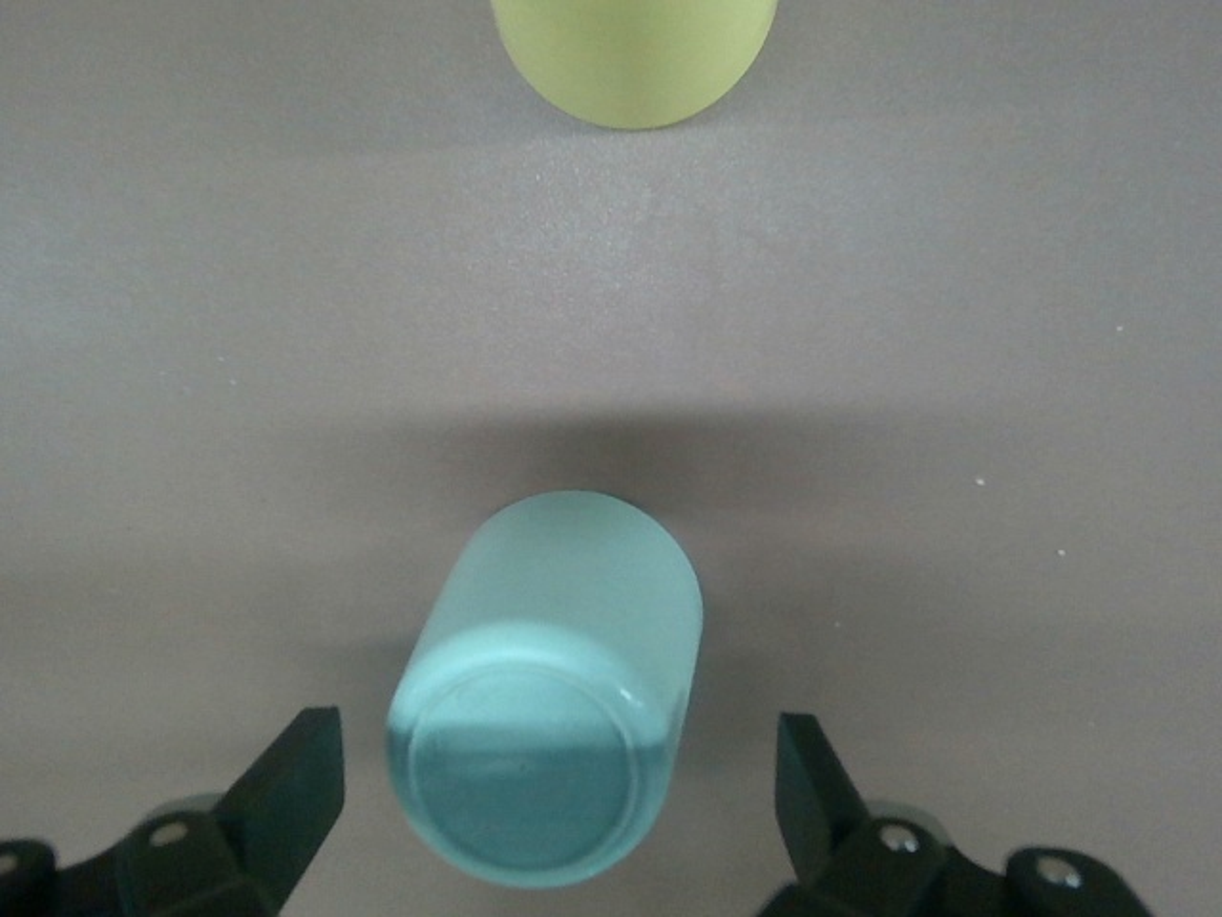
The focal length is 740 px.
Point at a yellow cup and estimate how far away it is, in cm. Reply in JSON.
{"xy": [631, 65], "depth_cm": 16.5}
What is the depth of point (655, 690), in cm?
14.2
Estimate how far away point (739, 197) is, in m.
0.200
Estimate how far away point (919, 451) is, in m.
0.208
